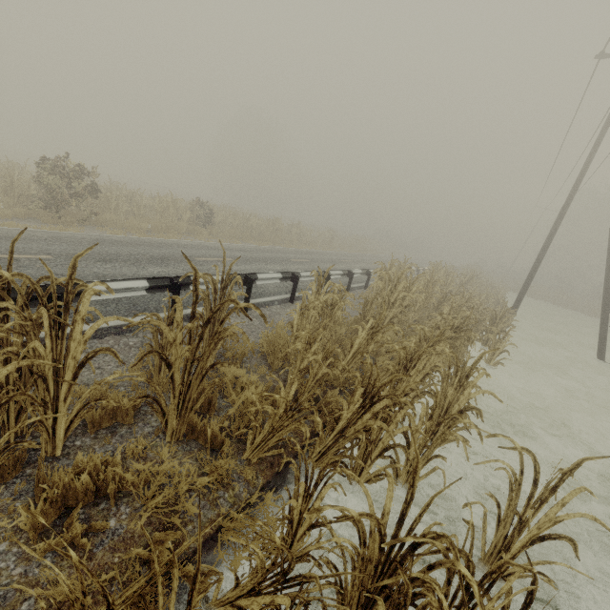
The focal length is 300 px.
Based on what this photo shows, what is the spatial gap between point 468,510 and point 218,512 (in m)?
3.45

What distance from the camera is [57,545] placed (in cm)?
220

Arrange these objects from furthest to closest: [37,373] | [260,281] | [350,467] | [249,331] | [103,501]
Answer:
[260,281] > [249,331] > [350,467] > [103,501] > [37,373]

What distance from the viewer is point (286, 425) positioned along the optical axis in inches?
128

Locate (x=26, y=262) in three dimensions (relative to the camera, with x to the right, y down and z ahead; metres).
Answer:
(-5.95, -0.90, 6.51)

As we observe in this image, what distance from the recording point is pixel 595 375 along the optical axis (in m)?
12.6

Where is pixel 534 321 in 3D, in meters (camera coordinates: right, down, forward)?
(17.43, 1.27, 23.19)

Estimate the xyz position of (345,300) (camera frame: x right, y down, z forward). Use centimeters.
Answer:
(98, -10, 739)

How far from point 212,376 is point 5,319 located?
262 centimetres

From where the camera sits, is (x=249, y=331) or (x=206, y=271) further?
(x=206, y=271)

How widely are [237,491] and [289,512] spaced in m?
0.67

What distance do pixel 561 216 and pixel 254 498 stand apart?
17740 mm

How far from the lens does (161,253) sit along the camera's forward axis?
33.7 feet

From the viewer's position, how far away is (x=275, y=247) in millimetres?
19797

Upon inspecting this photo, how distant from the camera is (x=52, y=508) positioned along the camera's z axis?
234 cm

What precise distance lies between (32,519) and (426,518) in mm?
4046

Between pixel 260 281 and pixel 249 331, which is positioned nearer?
pixel 249 331

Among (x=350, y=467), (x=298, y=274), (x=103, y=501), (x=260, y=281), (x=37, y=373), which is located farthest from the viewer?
(x=298, y=274)

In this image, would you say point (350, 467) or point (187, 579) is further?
point (350, 467)

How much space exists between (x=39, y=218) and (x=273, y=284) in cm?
982

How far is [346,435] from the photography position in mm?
3559
